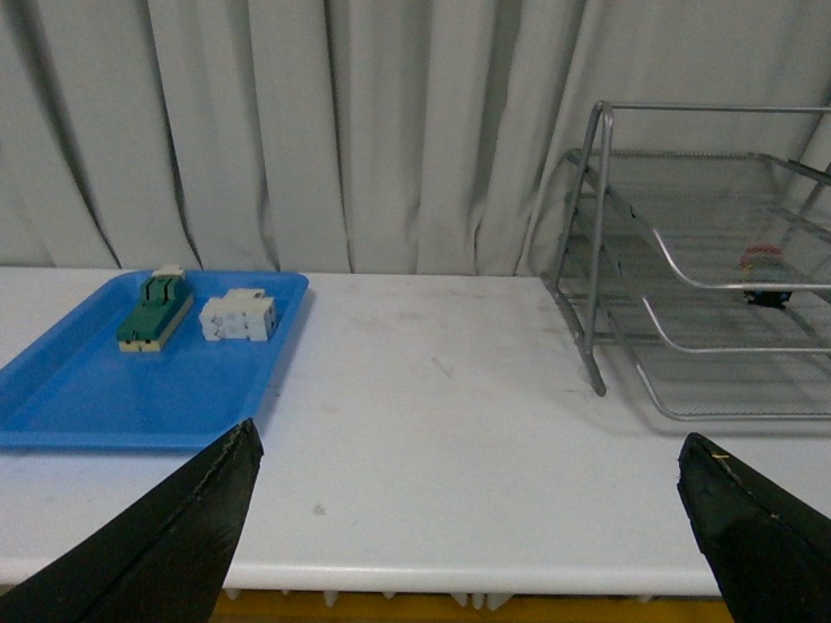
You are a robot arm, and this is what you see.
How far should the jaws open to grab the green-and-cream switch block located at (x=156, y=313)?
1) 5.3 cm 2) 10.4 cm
1)
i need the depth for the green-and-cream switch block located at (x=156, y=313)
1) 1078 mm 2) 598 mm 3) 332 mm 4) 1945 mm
2)
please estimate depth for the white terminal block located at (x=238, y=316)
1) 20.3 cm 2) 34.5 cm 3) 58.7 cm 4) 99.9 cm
3)
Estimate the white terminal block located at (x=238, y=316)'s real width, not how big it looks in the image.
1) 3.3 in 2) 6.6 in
1)
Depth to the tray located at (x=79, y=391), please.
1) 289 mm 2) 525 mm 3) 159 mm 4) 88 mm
2)
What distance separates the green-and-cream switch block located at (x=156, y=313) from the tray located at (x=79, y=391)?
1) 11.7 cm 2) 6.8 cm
1)
